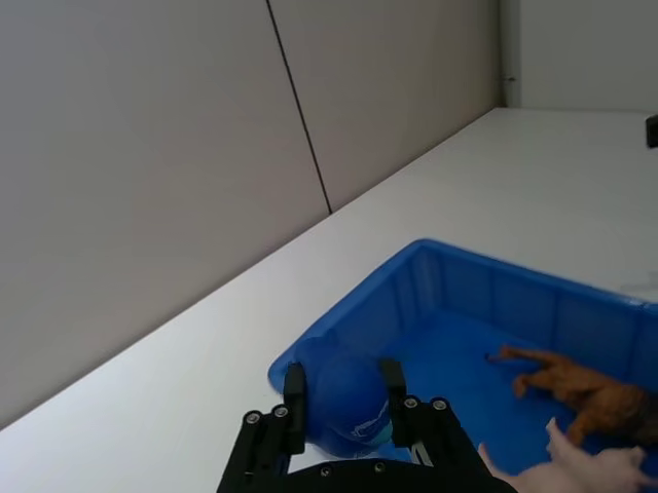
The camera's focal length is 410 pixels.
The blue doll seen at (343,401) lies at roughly 15.6 centimeters from the camera.
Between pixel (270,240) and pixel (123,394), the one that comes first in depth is pixel (123,394).
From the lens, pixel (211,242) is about 48.7 centimeters away.
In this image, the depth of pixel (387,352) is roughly 33.6 centimeters.
